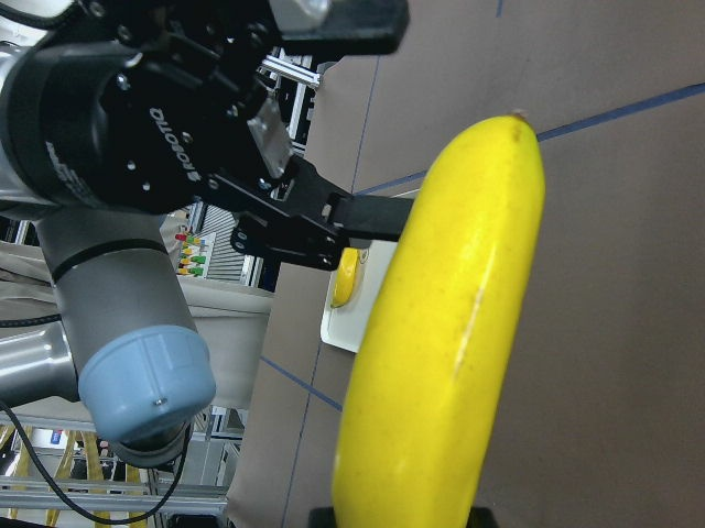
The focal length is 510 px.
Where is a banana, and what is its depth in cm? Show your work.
Pixel: (432, 360)
Edges: (373, 308), (511, 341)
Apparent size = √((511 − 373)² + (341 − 308)²) = 142 px
Physical size ≈ 3.8 cm
Distance = focal length × physical size ÷ apparent size = 510 × 3.8 ÷ 142 = 13.6 cm
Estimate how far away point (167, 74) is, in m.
0.208
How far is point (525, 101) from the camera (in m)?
0.613
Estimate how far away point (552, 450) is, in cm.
46.7
